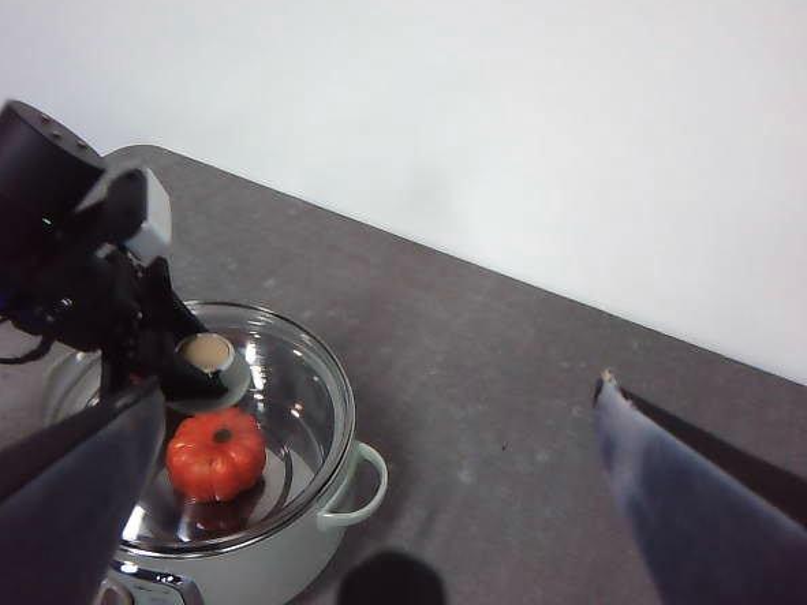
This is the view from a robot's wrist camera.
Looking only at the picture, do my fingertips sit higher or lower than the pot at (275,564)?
Higher.

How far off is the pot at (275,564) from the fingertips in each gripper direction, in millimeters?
left: 75; down: 282; forward: 223

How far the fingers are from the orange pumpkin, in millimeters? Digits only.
410

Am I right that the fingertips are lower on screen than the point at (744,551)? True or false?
False.

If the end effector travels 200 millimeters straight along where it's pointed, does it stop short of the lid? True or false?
True.

